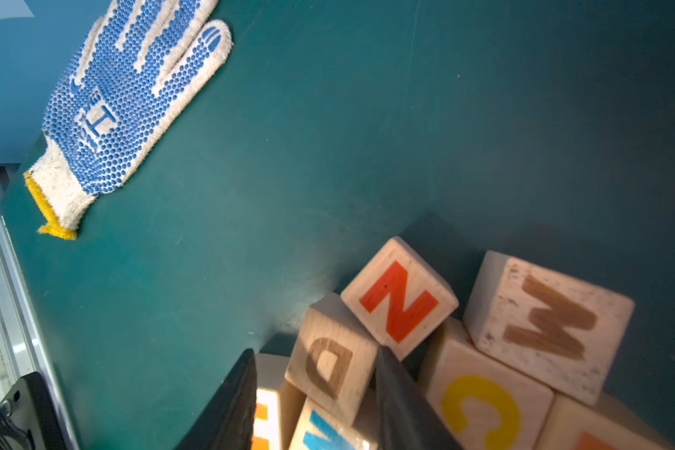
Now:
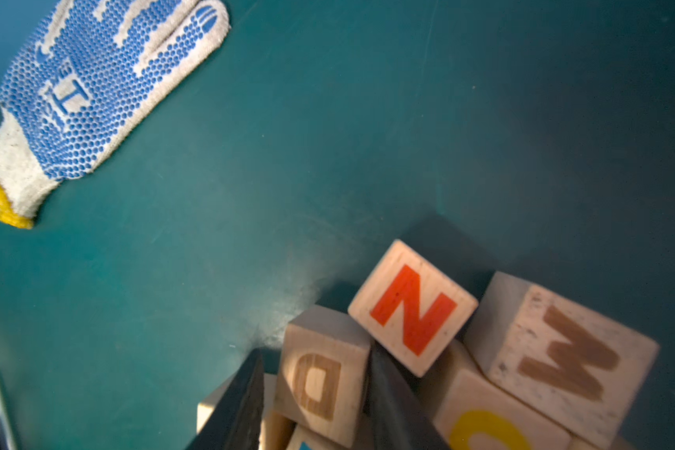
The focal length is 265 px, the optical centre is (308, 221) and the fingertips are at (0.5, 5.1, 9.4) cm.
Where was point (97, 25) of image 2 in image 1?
[119, 55]
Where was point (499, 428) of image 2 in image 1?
[488, 392]
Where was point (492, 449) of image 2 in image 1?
[482, 411]
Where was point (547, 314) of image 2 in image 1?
[525, 283]
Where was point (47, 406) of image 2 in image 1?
[97, 394]
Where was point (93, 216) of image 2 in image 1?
[125, 225]
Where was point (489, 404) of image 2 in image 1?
[476, 370]
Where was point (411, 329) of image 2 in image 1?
[394, 319]
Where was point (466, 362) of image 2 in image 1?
[456, 335]
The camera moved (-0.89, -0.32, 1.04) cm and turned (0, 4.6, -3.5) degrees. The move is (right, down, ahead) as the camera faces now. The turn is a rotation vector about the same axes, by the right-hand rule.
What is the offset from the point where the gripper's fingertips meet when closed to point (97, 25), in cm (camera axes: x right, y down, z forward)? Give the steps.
Match in image 1: (119, 55)
Lens distortion: small
Without the rotation = (119, 55) rotated by (0, -4.6, 3.5) degrees = (96, 32)
Parallax in y = 32 - 25 = 7 px, too small to triangulate
Depth by eye ≈ 17.6 cm
Right of the camera ≈ -14.1 cm
Down from the camera ≈ -12.2 cm
From the fingertips = (right, down, depth) - fingertips = (-14.1, -12.2, 17.6) - (0.5, 5.1, 9.4) = (-14.6, -17.3, 8.2) cm
Would the fingertips close on that exact spot? no
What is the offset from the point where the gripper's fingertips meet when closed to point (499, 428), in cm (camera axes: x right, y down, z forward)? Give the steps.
Match in image 1: (488, 392)
Lens distortion: small
Without the rotation = (488, 392) rotated by (0, -4.6, 3.5) degrees = (448, 393)
Parallax in x = 448 - 499 = -51 px
Pixels from centre = 448 - 308 = 140 px
Depth = (focal length * move right - pixels from centre * move ahead) / parallax = (265 * (-0.89) - 140 * 1.04) / (-51) = (-235.85 - 145.6) / (-51) = -381.45 / (-51) = 7.5 cm
Right of the camera ≈ 5.4 cm
Down from the camera ≈ 5.5 cm
From the fingertips = (right, down, depth) - fingertips = (5.4, 5.5, 7.5) - (0.5, 5.1, 9.4) = (4.9, 0.4, -1.9) cm
Would the fingertips close on that exact spot? maybe
